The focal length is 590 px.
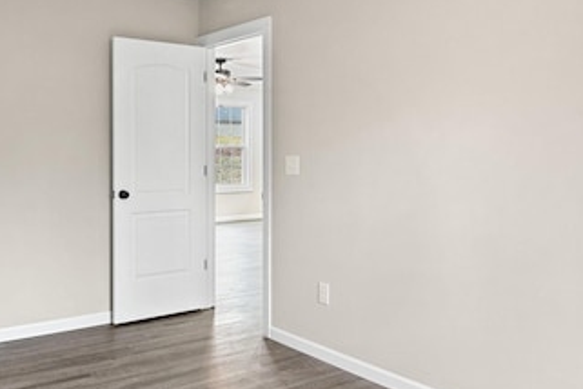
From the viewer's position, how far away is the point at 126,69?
4158 mm

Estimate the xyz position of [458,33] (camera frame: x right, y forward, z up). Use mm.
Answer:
(792, 2920, 780)

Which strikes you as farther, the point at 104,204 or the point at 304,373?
the point at 104,204

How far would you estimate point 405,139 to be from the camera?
3182 millimetres

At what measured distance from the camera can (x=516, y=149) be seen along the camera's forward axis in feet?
8.97

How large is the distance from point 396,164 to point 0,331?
276 centimetres

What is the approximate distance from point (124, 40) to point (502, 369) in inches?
125

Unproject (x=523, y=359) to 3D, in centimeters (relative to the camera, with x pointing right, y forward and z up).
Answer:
(101, 274, -72)

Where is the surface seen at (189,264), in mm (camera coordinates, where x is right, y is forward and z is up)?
(-813, 4571, -546)

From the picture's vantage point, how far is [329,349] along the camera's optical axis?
3.62 m

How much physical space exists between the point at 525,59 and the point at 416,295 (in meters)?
1.27

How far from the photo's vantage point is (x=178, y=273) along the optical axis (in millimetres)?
4522

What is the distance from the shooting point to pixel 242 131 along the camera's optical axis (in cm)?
1050

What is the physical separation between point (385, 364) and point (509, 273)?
0.91 metres

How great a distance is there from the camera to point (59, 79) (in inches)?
154

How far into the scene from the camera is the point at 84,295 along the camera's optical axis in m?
4.13

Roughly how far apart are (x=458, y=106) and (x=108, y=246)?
8.65ft

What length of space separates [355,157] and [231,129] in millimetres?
7157

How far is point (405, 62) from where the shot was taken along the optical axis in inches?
124
